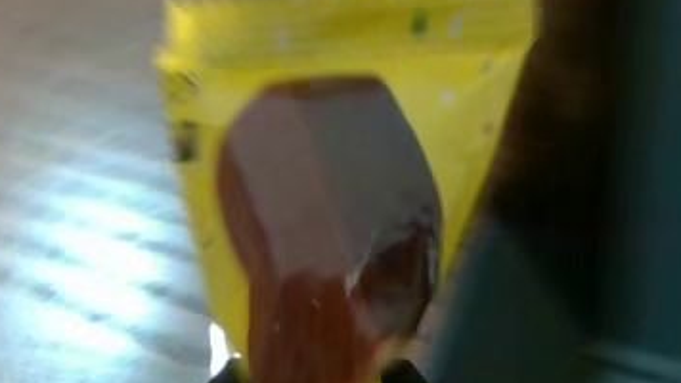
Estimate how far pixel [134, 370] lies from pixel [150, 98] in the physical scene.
It comes to 9.3 cm.

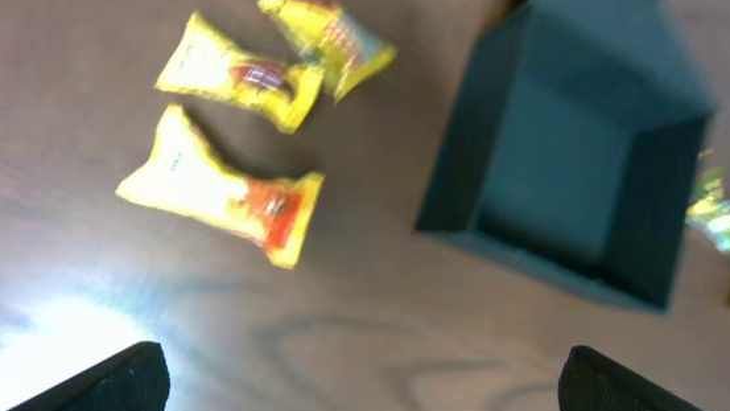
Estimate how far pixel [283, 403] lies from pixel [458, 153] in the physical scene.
It comes to 22.8 cm.

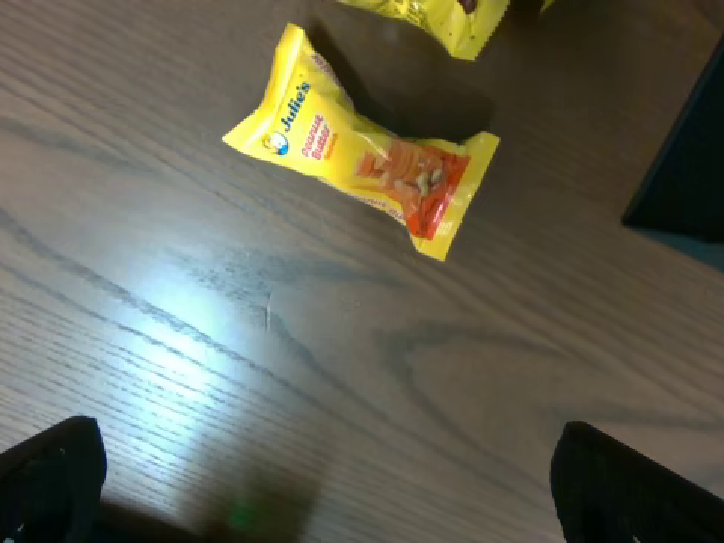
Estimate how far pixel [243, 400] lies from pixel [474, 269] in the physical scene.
It comes to 14.8 cm.

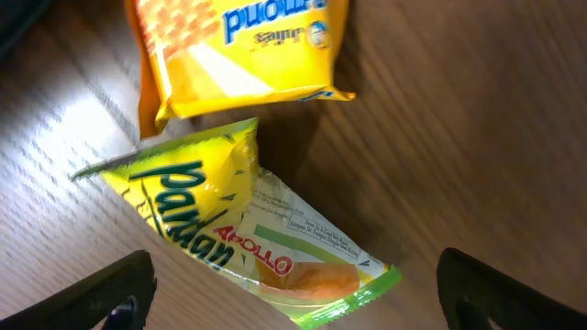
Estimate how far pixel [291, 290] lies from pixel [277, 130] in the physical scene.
It comes to 6.2 cm.

